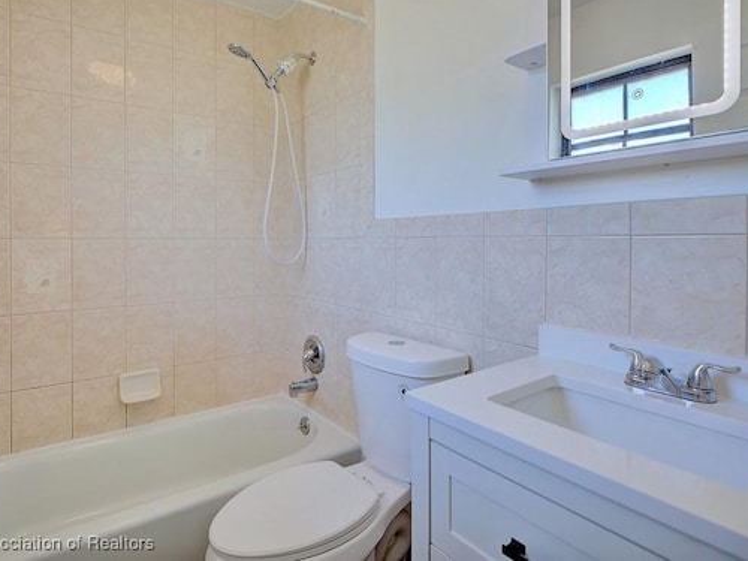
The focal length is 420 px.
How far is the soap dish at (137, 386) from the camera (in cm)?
184.6
